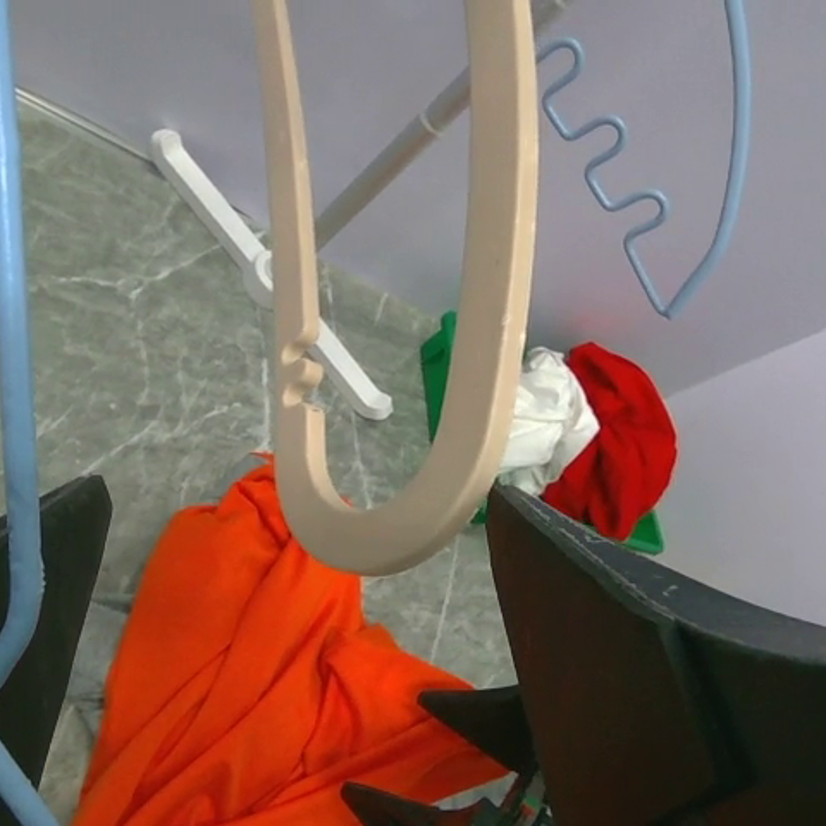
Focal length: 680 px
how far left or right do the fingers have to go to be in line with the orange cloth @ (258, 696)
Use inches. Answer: 1.5 inches left.
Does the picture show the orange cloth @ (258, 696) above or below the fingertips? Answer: Below.
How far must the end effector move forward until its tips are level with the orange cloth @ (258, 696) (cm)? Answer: Approximately 6.0 centimeters.
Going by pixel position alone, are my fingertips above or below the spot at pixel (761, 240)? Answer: Below.
